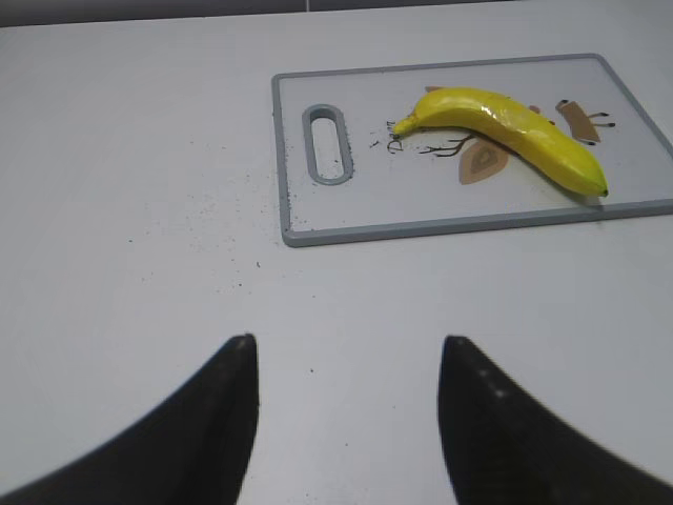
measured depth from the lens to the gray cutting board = 0.446 m
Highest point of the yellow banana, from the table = 0.035 m
